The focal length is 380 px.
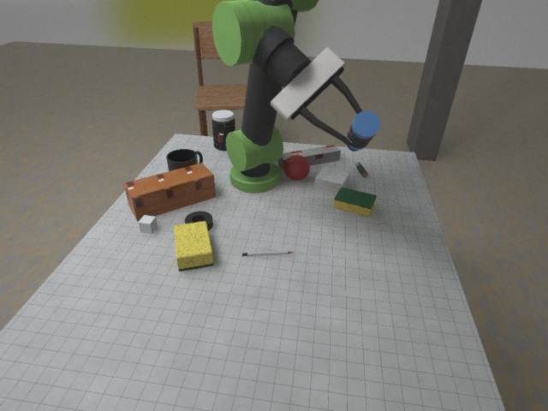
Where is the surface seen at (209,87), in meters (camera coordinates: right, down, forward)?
(-0.430, -0.783, 2.523)

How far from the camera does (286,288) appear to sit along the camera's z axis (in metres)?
0.761

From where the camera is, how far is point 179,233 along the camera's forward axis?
33.00 inches

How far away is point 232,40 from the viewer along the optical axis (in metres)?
0.690

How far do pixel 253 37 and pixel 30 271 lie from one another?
1.631 meters

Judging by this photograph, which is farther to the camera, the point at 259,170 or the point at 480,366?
the point at 259,170

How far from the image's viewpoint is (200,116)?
7.476 ft

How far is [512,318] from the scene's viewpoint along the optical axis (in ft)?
5.132

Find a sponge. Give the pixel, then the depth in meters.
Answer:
(354, 201), 0.967 meters

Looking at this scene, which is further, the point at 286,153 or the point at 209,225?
the point at 286,153

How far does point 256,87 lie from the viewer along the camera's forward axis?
2.862ft

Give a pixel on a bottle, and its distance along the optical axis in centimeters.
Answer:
(363, 130), 63.2 centimeters

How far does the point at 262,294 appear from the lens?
74.9cm

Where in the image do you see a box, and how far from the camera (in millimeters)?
[169, 190], 941 millimeters

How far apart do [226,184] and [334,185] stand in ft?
1.002

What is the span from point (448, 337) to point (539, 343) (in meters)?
1.109

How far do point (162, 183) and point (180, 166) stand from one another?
90 millimetres

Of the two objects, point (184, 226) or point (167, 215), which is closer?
point (184, 226)

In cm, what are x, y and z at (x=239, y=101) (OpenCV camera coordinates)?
(-21.1, -63.4, 231.4)

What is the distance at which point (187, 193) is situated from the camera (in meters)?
0.972
